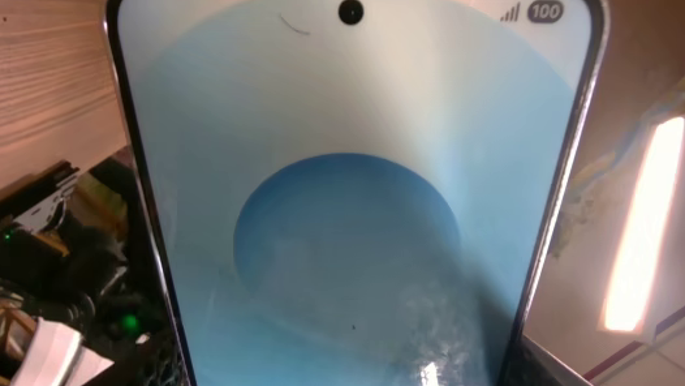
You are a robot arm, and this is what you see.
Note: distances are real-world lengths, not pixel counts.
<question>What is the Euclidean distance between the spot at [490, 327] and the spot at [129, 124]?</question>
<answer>0.074 meters</answer>
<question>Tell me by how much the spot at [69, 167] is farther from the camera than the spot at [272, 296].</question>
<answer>0.488 meters</answer>
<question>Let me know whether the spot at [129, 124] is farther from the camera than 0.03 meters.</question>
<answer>yes</answer>
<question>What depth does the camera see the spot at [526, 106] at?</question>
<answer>0.063 meters</answer>
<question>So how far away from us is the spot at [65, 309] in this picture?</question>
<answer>0.435 meters</answer>
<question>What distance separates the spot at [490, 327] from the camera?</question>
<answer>0.081 meters</answer>
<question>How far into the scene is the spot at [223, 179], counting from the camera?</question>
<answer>0.071 meters</answer>
